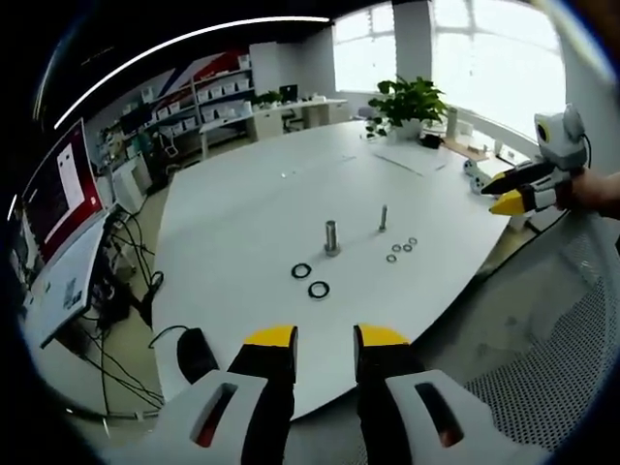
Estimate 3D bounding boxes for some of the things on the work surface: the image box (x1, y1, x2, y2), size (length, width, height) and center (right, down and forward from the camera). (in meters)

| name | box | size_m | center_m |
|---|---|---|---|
| large metal bolt | [325, 220, 340, 257] | [0.023, 0.015, 0.064] | [0.038, 0.013, 0.364] |

